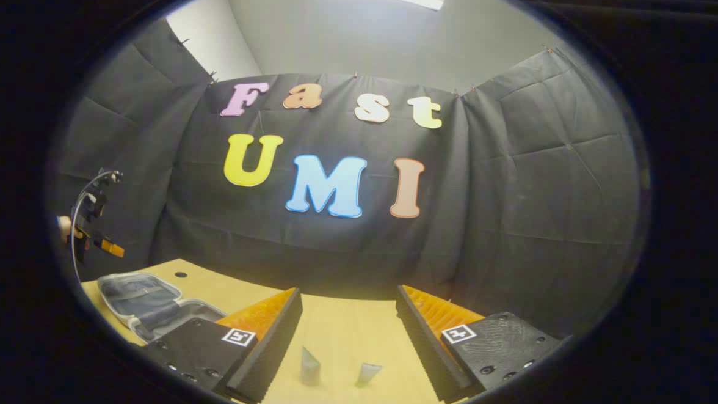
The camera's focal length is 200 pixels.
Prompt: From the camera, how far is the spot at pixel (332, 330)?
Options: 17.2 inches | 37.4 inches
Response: 17.2 inches

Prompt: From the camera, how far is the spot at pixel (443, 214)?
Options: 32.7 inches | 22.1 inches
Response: 32.7 inches

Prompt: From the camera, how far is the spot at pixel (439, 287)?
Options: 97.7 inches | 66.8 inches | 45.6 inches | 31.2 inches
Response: 31.2 inches

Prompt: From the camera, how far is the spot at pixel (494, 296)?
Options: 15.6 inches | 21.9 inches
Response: 21.9 inches

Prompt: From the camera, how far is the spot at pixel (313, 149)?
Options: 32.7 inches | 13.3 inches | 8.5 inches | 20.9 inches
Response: 32.7 inches

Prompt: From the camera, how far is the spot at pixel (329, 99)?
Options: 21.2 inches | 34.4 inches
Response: 34.4 inches

